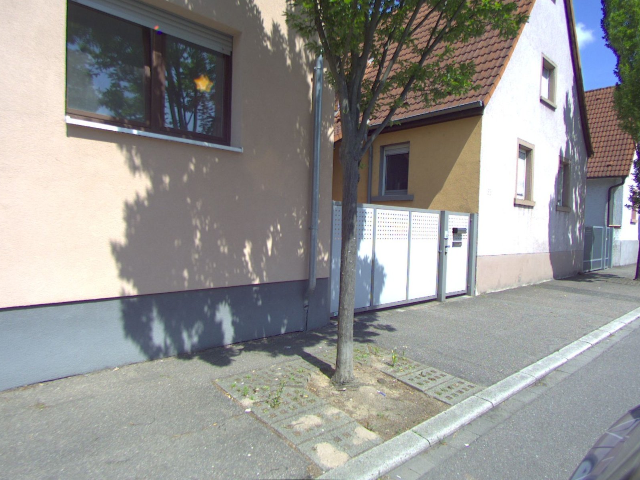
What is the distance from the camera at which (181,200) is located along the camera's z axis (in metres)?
4.08

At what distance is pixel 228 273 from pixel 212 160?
1232 mm

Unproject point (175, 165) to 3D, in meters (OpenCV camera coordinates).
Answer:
(-1.48, -0.74, 3.98)

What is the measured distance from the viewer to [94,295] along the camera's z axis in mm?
3522

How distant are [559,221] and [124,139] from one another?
12561 mm

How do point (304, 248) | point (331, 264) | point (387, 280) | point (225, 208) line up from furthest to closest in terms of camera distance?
1. point (387, 280)
2. point (331, 264)
3. point (304, 248)
4. point (225, 208)

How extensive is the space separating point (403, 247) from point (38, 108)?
5.65 m

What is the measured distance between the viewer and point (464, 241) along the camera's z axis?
28.6ft

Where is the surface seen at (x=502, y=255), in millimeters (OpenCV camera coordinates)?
(4318, 355, 9694)

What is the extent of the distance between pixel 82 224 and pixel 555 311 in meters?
7.68

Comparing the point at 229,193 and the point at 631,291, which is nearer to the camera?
the point at 229,193

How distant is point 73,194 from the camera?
3385mm

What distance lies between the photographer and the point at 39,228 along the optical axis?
3216 mm

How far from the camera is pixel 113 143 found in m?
3.57

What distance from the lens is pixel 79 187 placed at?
11.2 feet

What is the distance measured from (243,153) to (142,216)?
136cm

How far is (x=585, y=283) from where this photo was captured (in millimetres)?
11612

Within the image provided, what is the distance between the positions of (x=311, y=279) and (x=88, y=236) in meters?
2.72

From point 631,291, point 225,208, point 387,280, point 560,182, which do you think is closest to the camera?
point 225,208

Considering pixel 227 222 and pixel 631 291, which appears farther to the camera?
pixel 631 291

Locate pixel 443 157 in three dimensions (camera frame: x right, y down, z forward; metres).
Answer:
(2.89, -1.89, 9.52)

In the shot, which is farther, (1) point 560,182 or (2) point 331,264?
(1) point 560,182

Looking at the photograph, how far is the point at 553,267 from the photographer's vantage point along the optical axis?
39.9ft
